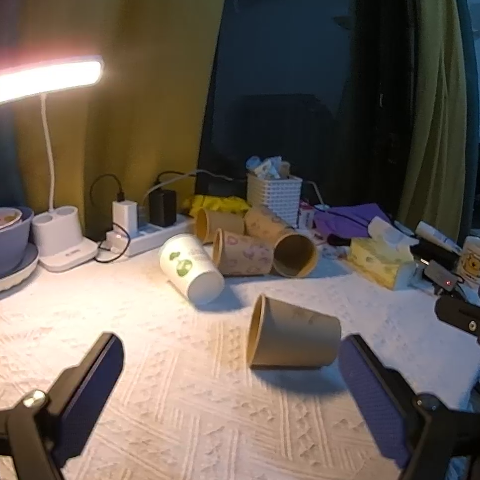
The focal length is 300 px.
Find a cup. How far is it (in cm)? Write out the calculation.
Pixel: (185, 262)
Endpoints: (170, 238), (211, 300)
Size in pixels = sqrt((211 - 170)^2 + (300 - 238)^2) = 74 px
True size: about 10.2 cm
Depth = focal length * true size / size in pixels = 300 * 10.2 / 74 = 41.4 cm
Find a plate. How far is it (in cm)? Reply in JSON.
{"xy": [8, 282], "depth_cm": 34.1}
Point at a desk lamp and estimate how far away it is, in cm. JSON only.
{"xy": [63, 248], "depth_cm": 46.2}
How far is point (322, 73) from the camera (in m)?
0.944
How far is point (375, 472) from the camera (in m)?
0.174
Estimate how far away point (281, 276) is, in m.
0.475
